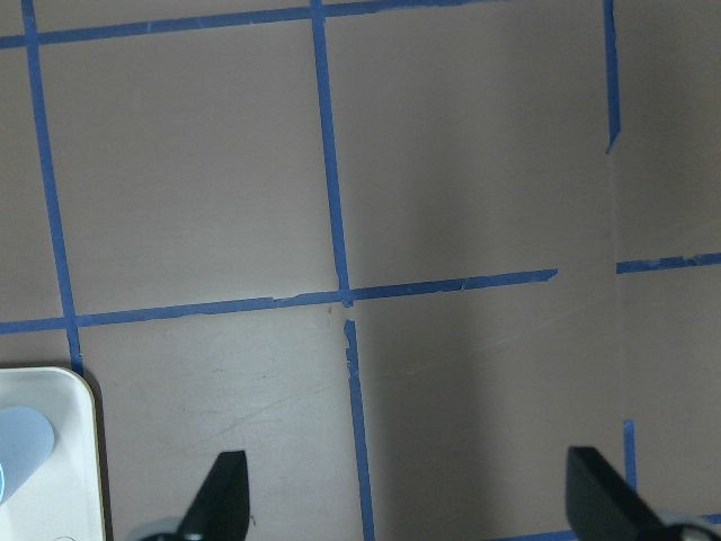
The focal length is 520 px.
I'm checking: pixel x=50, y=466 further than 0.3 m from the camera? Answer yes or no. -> yes
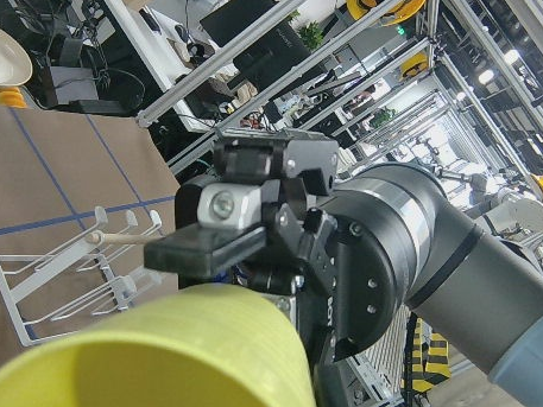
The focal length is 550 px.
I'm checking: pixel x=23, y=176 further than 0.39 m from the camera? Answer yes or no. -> yes
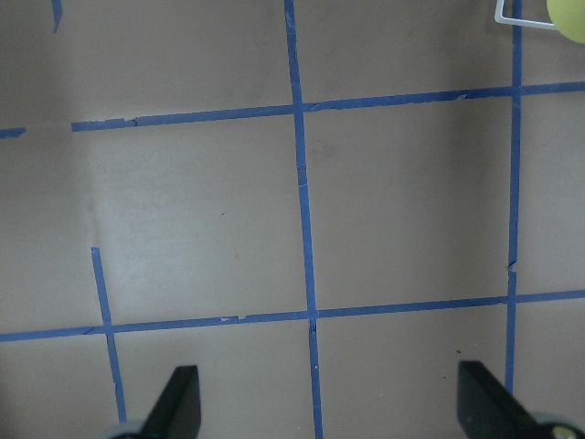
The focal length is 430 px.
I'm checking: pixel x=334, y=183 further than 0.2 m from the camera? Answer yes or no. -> yes
